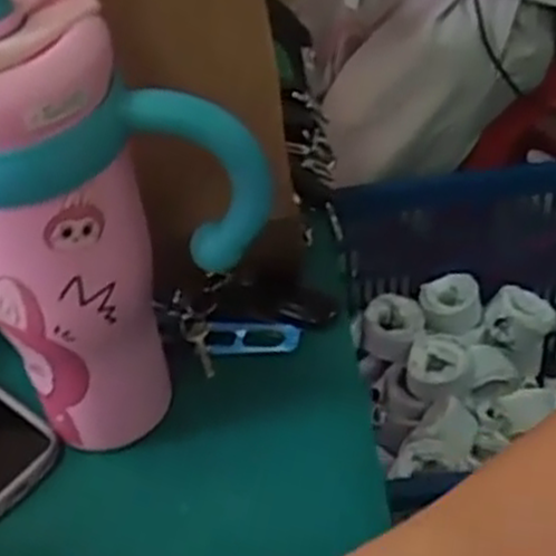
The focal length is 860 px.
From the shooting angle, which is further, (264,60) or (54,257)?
(264,60)

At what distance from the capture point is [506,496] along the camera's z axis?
33.2 centimetres

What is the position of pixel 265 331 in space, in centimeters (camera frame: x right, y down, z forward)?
(-0.8, 3.4, 56.4)

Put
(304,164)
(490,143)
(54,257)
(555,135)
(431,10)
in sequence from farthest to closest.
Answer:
(555,135)
(490,143)
(431,10)
(304,164)
(54,257)

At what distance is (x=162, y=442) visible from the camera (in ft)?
1.689

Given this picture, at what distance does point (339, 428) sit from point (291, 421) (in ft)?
0.094

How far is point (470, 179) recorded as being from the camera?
3.864 ft

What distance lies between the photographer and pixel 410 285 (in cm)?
127.8

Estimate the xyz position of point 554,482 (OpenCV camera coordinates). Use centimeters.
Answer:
(10.5, 7.8, 33.3)

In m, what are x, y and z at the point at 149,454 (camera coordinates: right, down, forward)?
(-0.075, 0.103, 0.507)

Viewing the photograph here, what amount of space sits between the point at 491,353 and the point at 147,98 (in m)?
0.920

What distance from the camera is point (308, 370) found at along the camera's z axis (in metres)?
0.550

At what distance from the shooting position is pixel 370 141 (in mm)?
1214

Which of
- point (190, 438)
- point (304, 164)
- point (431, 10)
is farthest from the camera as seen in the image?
point (431, 10)

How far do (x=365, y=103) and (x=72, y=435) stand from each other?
0.786 m

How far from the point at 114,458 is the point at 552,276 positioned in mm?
1055

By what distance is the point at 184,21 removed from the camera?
0.454 m

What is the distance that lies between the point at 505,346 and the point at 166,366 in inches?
30.99

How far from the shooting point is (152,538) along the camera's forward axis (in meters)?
0.458

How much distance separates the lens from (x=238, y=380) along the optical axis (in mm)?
550

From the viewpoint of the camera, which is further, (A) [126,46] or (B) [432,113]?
(B) [432,113]

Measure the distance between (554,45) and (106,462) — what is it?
0.908 meters

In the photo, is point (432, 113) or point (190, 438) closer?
point (190, 438)
